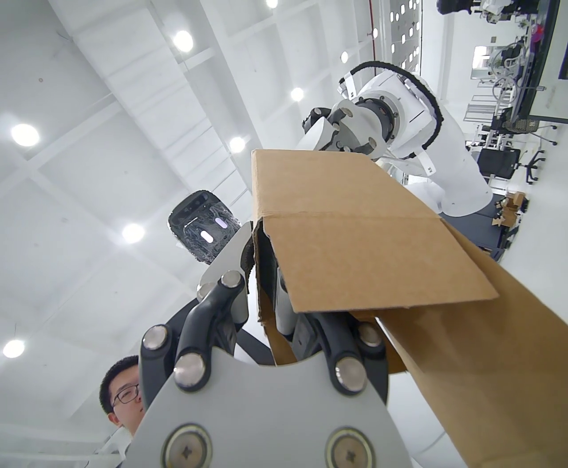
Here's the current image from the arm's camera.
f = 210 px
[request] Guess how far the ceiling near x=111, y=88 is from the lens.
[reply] approximately 280.0 cm
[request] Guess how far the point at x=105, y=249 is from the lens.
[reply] approximately 342.3 cm
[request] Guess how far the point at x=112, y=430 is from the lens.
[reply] approximately 393.7 cm
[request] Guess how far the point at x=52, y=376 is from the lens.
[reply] approximately 335.4 cm
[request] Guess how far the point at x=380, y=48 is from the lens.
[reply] approximately 523.8 cm
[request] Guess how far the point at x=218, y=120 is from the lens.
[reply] approximately 380.4 cm
